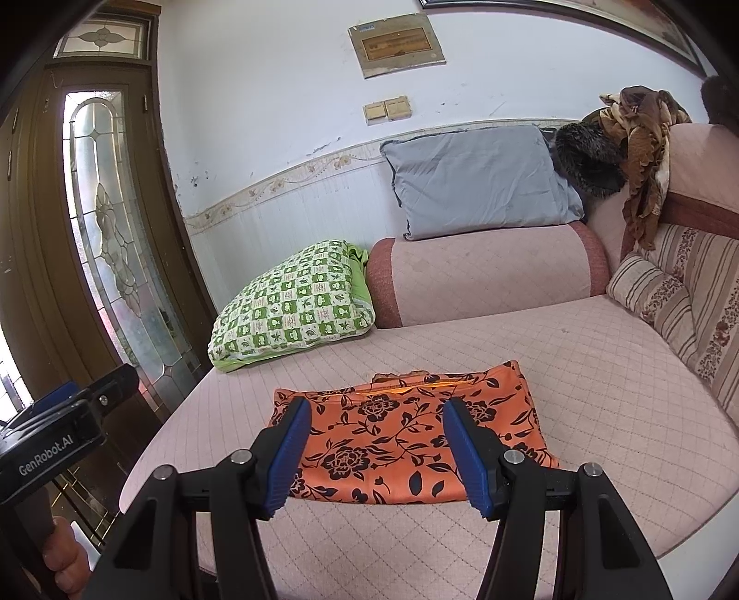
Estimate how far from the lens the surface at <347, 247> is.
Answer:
94.8 cm
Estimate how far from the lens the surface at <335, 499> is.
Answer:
33.4 cm
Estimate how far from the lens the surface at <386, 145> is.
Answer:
84.3 cm
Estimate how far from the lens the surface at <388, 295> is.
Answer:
82.9 cm
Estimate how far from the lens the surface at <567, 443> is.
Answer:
32.5 cm
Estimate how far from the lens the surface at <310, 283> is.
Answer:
76.9 cm
